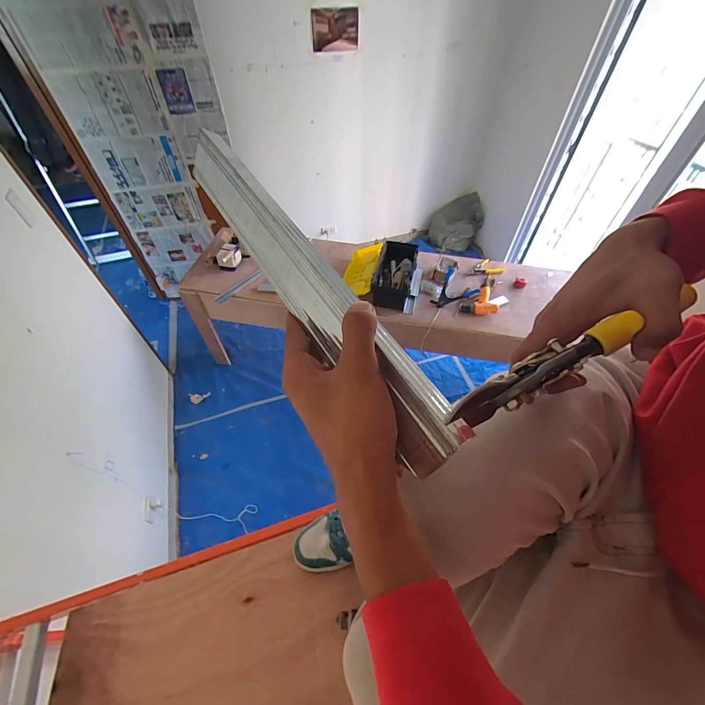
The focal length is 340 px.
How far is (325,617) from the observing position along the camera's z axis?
0.628 m

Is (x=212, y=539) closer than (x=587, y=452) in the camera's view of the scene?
No

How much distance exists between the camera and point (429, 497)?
23.4 centimetres

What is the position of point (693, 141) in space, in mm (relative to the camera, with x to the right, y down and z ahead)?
(1645, -1020, 1648)

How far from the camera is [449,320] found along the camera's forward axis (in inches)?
72.70

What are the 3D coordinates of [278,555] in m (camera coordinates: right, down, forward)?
(-0.151, 0.415, 0.700)

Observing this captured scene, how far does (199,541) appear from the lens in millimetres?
1789

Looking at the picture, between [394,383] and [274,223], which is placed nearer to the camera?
[394,383]

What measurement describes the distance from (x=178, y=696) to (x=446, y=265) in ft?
6.614

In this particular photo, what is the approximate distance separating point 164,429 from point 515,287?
2.251 m

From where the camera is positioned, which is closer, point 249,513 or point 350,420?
point 350,420

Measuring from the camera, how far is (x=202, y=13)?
1.720 meters

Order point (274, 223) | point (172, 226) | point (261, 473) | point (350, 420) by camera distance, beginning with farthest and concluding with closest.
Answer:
point (172, 226) → point (261, 473) → point (274, 223) → point (350, 420)

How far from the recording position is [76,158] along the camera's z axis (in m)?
2.094

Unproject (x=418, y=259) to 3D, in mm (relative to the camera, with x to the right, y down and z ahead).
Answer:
(408, -573, 2101)

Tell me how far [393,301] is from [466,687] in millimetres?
1738

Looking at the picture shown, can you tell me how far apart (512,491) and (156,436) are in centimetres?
213.2

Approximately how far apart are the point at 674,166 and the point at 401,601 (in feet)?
8.255

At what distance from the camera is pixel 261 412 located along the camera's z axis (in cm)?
226.8

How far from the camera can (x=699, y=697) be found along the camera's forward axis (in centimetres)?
30.1

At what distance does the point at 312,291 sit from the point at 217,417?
2.210 metres

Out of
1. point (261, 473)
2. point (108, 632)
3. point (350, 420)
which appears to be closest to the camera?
point (350, 420)

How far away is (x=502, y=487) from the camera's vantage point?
0.808 feet
